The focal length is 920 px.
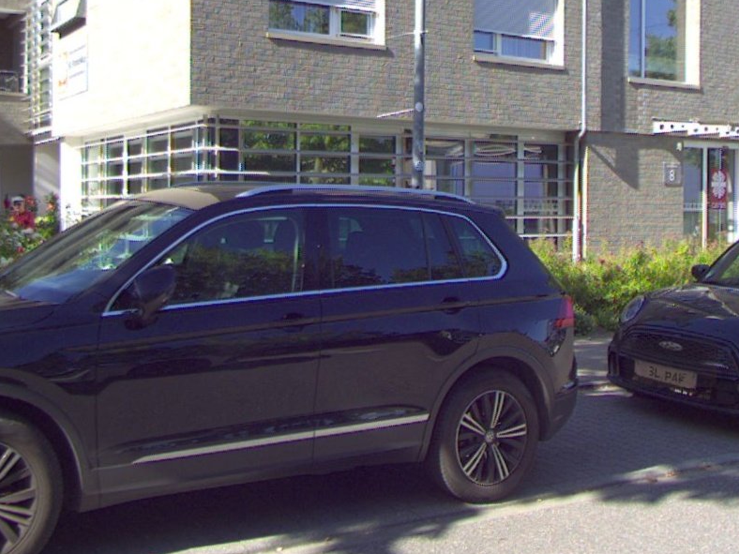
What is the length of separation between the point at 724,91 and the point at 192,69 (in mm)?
11806

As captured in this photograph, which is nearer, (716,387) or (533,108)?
(716,387)

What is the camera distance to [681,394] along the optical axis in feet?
23.0

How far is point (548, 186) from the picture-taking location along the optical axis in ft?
58.7

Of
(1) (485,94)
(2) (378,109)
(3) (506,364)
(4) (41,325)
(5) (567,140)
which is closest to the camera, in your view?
(4) (41,325)

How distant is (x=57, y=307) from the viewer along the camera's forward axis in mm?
3884

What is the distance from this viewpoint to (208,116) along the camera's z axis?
1326 centimetres

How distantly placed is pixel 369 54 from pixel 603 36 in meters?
5.33

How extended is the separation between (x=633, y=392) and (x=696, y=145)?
12.5m

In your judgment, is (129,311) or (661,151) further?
(661,151)

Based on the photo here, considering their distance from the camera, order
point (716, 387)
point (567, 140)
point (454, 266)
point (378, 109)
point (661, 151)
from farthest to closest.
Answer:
1. point (661, 151)
2. point (567, 140)
3. point (378, 109)
4. point (716, 387)
5. point (454, 266)

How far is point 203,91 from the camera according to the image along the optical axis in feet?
41.7

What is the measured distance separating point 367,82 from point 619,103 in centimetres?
576

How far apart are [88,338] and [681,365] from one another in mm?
4641

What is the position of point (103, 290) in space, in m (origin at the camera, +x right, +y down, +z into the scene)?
(-1.16, 0.05, 3.98)

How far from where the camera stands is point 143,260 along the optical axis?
405cm

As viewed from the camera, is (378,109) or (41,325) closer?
(41,325)

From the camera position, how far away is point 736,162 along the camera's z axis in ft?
64.9

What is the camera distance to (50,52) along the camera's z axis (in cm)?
1816

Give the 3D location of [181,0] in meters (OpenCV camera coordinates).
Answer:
(-2.62, -3.70, 12.49)

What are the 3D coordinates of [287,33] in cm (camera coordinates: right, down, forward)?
(-122, -346, 1338)

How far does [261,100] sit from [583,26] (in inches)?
270

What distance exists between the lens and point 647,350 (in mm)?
7179
